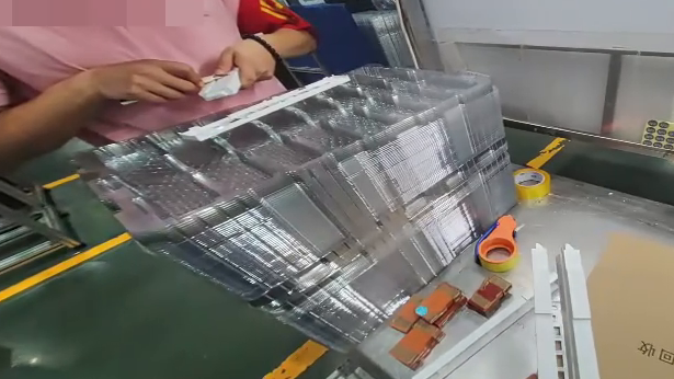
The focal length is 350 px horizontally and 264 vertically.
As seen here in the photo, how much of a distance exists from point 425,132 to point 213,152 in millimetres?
324

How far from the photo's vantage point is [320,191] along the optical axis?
1.665 feet

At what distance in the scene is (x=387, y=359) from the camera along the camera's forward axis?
0.661 meters

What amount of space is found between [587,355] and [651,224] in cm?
56.7

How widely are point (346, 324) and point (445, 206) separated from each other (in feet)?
1.033

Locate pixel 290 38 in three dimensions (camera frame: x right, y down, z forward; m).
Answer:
(-0.090, -0.421, 0.830)

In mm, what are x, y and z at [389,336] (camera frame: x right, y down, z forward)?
(95, 365, 698)

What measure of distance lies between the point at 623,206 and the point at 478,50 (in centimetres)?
60.8

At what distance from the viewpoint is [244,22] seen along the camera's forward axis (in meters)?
0.854

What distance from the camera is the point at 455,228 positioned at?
0.967 meters

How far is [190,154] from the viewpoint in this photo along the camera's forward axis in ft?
2.240

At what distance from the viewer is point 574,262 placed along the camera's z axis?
0.993ft

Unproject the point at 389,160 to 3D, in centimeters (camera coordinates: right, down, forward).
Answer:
(7.1, -5.6, 53.1)

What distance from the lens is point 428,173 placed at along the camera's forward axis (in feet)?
1.930

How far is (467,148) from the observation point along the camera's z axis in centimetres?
60.9

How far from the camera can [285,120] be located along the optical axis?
748 millimetres

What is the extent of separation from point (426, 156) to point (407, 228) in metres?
0.176
